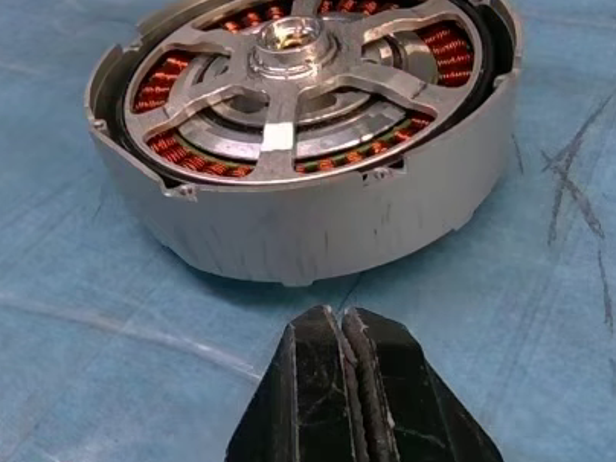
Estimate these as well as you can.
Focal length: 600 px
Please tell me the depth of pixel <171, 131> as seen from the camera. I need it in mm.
135 millimeters
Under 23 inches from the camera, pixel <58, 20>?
Yes
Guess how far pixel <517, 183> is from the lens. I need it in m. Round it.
0.15 meters
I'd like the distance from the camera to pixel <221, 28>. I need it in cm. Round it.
16 centimeters
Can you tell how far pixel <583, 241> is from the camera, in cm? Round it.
13 centimeters
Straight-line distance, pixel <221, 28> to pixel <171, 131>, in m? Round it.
0.04 meters
